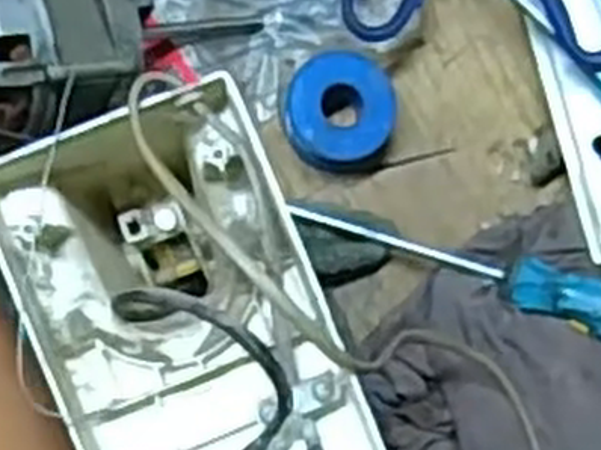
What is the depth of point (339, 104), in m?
0.583
